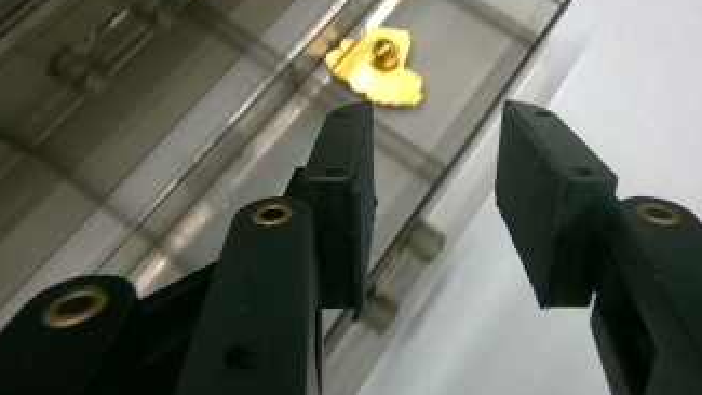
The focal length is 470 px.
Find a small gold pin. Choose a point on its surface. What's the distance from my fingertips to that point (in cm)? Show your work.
Where the fingertips would meet: pixel (445, 170), depth ≈ 11.2 cm
Small gold pin: pixel (363, 61), depth ≈ 18.5 cm
Ahead = object depth - fingertip depth = 18.5 - 11.2 = 7.3 cm
Right of the fingertips ≈ -2.6 cm
Down from the fingertips ≈ -4.2 cm
Total distance = √(ahead² + right² + down²) = √(7.3² + (-2.6)² + (-4.2)²) = 8.8 cm
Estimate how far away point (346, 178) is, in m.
0.077
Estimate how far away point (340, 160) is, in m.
0.082
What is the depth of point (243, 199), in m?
0.163
